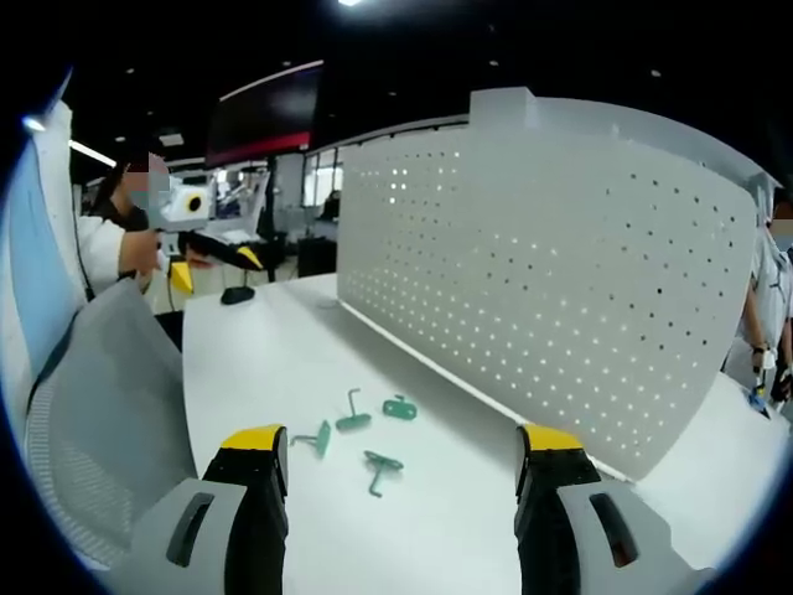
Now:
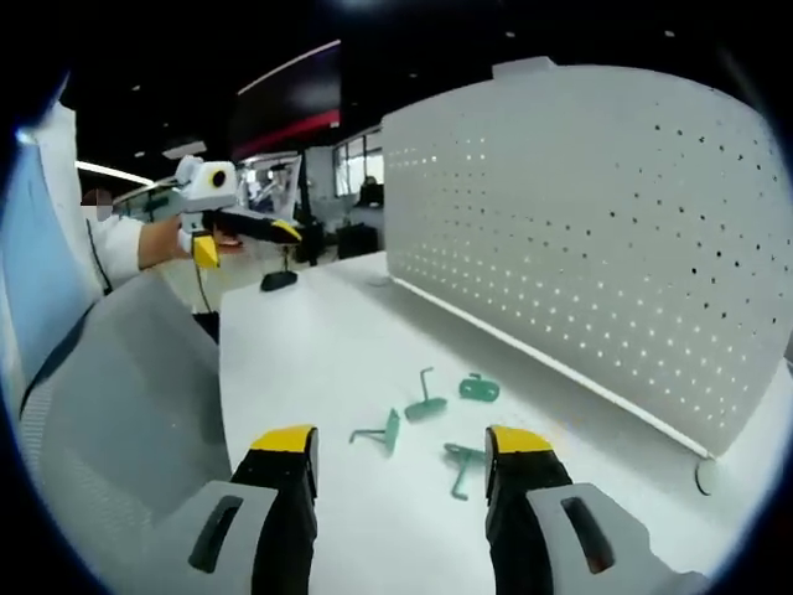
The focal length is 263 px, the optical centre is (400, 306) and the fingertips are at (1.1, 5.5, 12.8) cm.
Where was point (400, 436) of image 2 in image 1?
[330, 443]
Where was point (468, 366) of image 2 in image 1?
[395, 388]
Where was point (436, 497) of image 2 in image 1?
[357, 493]
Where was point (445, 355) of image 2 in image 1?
[375, 377]
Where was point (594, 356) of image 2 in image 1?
[530, 380]
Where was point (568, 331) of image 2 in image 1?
[505, 356]
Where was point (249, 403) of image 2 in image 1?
[210, 409]
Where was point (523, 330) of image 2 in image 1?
[461, 354]
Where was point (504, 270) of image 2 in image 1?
[448, 298]
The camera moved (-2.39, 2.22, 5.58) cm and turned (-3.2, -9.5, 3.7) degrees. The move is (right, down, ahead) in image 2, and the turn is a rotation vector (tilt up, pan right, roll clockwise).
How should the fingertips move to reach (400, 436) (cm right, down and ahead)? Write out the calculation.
Same point in image 1: (330, 443)
Lens distortion: too large to triangulate
Depth ≈ 22.6 cm
Right of the camera ≈ 0.0 cm
Down from the camera ≈ 12.2 cm
Offset = (right, down, depth) − fingertips = (0.0, 12.2, 22.6) − (1.1, 5.5, 12.8) = (-1.1, 6.7, 9.8) cm
Would closing now pinch that exact spot? no
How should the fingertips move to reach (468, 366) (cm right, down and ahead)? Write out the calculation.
Same point in image 1: (395, 388)
Lens distortion: too large to triangulate
Depth ≈ 31.6 cm
Right of the camera ≈ 8.5 cm
Down from the camera ≈ 7.4 cm
Offset = (right, down, depth) − fingertips = (8.5, 7.4, 31.6) − (1.1, 5.5, 12.8) = (7.4, 1.9, 18.8) cm
Would closing now pinch that exact spot? no
